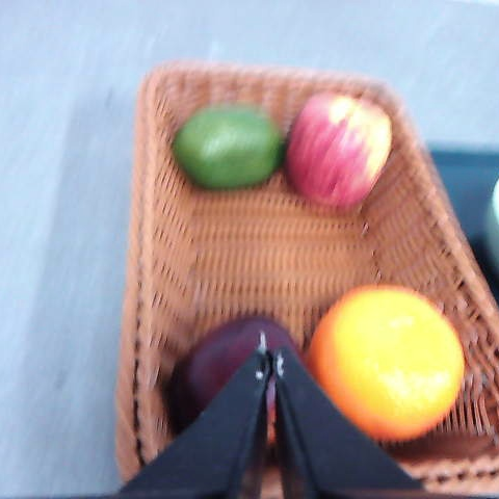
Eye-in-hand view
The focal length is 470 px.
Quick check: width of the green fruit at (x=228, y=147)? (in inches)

3.1 inches

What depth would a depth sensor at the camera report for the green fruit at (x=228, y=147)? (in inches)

12.4 inches

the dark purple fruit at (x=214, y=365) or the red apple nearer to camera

The dark purple fruit

